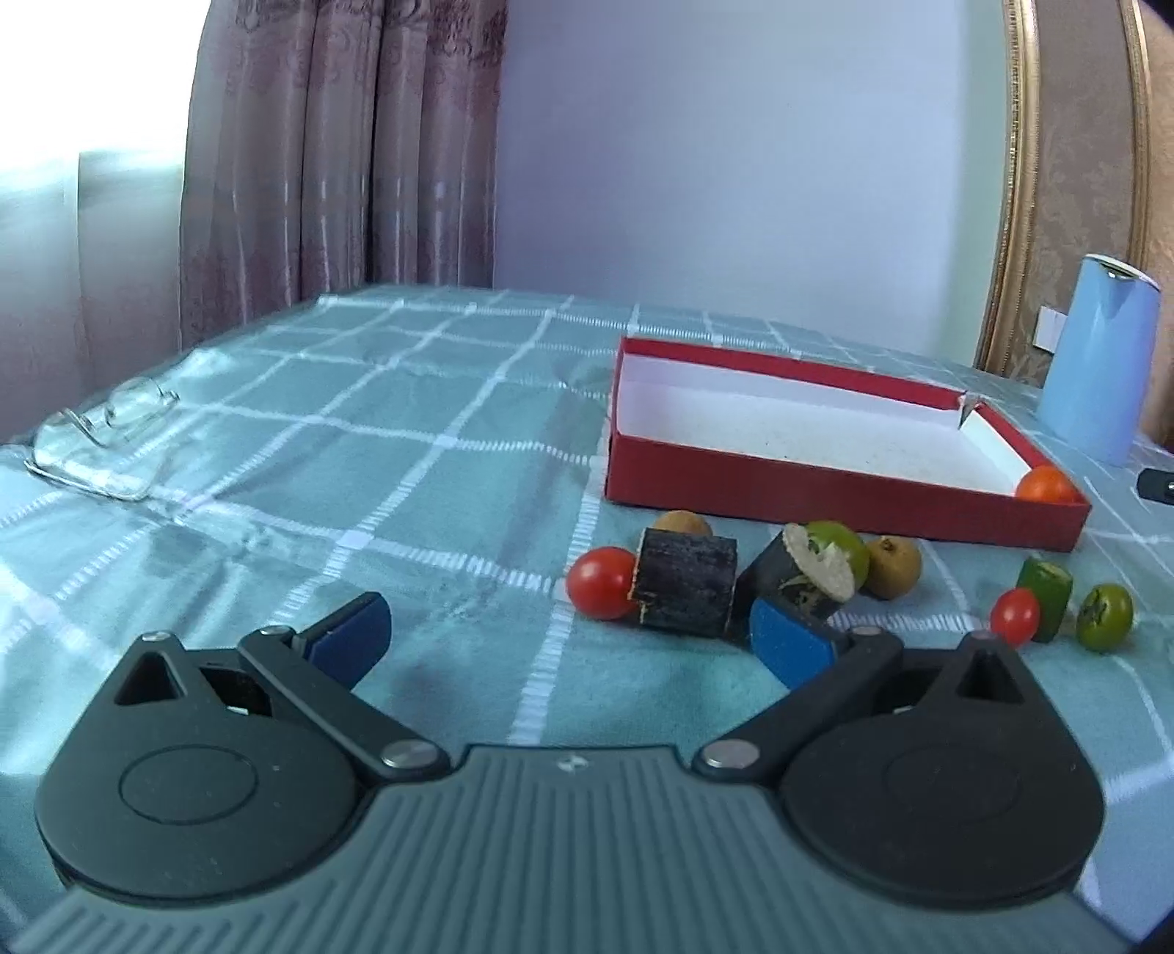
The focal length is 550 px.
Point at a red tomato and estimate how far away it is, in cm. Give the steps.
Position in the image: (601, 574)
Edges: (600, 547), (600, 619)
Size in pixels = 619 - 547 = 72 px
Actual size: about 2.5 cm
Distance from the camera = focal length * actual size / size in pixels = 550 * 2.5 / 72 = 19.1 cm
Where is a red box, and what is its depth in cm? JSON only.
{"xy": [719, 432], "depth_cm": 34.1}
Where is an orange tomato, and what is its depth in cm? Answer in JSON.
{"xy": [1041, 478], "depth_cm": 24.1}
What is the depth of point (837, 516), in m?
0.243
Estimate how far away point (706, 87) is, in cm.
100.5
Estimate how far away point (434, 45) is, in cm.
96.3
